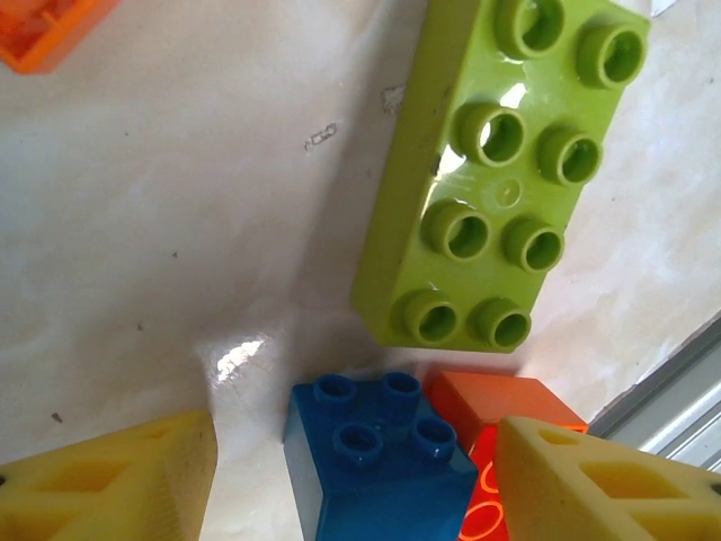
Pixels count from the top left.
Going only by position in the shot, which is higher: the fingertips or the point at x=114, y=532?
the fingertips
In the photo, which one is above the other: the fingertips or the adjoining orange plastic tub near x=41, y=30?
the adjoining orange plastic tub near x=41, y=30
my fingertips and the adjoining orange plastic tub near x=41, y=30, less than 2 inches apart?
no
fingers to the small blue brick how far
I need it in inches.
approx. 0.6 inches
